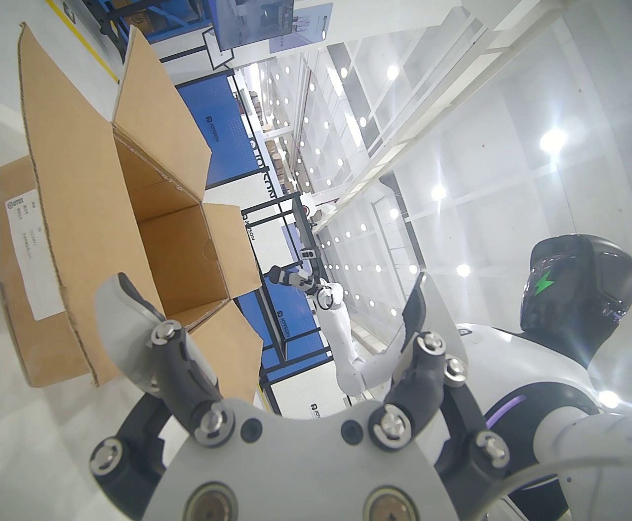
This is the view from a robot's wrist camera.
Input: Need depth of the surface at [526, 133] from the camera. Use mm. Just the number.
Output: 3504
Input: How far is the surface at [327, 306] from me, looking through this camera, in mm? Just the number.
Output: 819
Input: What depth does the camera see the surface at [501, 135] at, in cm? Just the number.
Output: 378.3
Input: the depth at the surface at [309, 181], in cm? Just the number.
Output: 747.9
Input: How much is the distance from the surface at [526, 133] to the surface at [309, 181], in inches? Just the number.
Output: 206.4
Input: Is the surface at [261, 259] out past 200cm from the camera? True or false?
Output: True.
